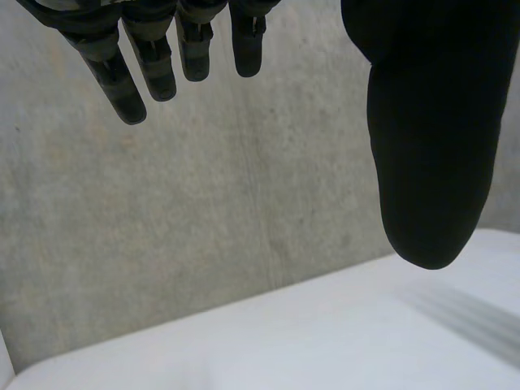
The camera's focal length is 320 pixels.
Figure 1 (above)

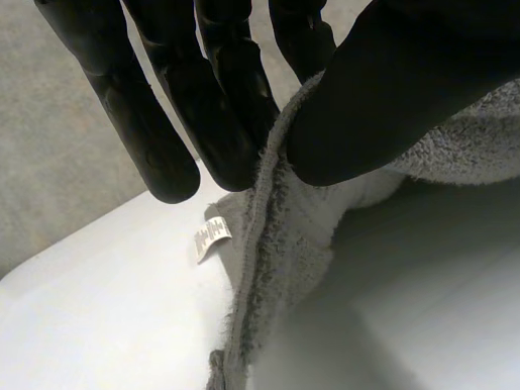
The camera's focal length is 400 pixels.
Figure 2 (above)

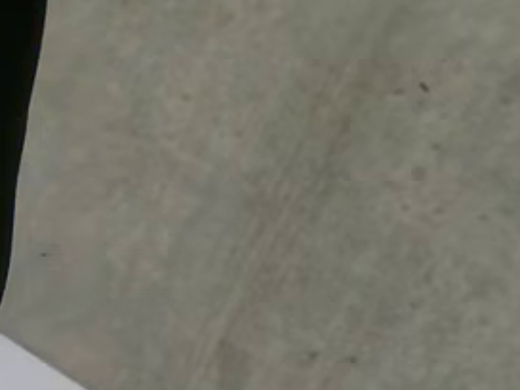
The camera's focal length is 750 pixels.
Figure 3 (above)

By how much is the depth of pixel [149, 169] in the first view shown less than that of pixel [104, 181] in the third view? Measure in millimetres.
118 millimetres
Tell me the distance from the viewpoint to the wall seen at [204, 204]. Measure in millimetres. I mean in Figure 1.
724 millimetres
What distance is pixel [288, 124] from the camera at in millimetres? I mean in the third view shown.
736 millimetres
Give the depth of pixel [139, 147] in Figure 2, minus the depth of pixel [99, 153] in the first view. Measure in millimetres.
-533 millimetres
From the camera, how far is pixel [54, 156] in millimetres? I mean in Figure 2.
648 millimetres
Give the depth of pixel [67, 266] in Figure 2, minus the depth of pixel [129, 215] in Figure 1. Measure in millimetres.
-122 millimetres
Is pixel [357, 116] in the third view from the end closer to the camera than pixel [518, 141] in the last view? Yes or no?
No
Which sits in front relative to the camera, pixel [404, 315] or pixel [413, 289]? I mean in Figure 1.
Pixel [404, 315]
